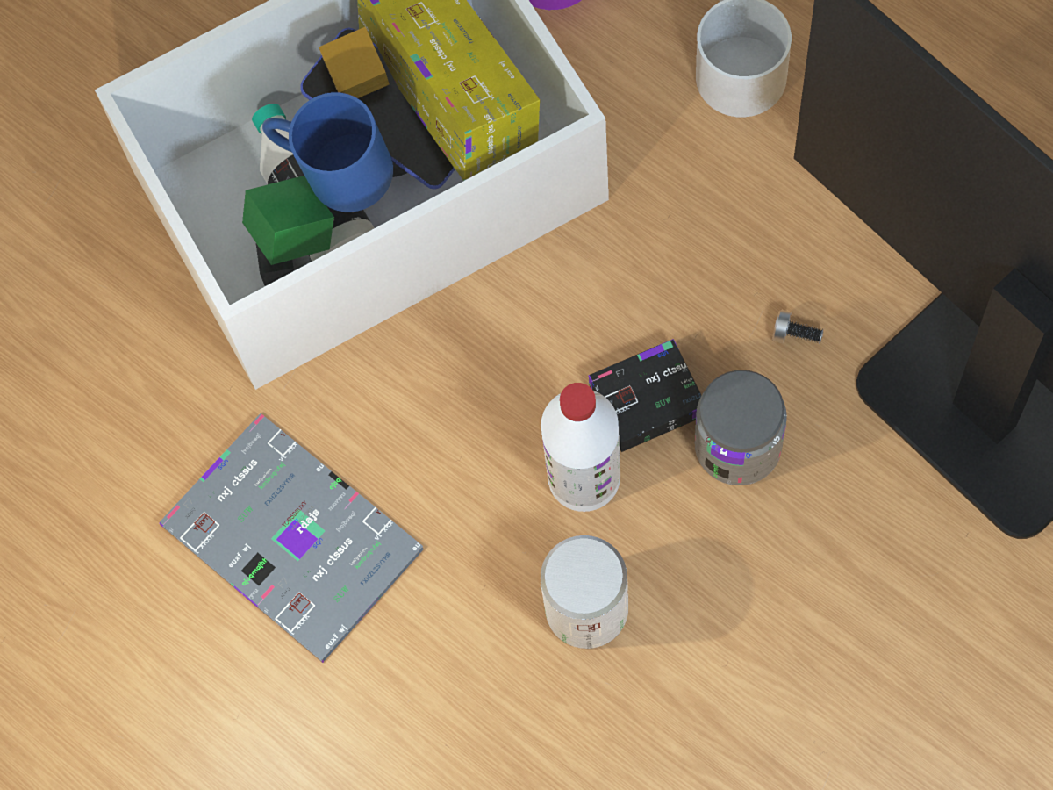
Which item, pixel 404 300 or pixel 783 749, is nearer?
pixel 783 749

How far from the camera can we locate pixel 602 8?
2.30 metres

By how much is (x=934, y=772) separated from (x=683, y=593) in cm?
26.8

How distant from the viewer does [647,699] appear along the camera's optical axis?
6.756 ft

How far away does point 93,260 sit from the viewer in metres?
2.23

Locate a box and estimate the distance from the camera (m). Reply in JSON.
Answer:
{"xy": [454, 79], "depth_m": 2.072}

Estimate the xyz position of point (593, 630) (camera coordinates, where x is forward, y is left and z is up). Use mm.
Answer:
(2016, -58, -203)

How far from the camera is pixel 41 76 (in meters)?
2.30

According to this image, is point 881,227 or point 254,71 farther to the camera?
point 254,71

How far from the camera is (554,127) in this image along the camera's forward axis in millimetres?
2238

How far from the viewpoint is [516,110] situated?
2056 millimetres

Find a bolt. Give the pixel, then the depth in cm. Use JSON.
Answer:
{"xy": [793, 329], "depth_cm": 215.2}

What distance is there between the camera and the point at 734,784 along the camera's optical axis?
2030 mm

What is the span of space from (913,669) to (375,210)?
663 millimetres

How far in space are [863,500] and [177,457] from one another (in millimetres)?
629

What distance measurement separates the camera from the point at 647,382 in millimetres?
2132

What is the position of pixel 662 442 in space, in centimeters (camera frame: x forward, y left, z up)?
(214.1, -12.5, -4.4)

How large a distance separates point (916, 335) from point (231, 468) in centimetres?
64.1
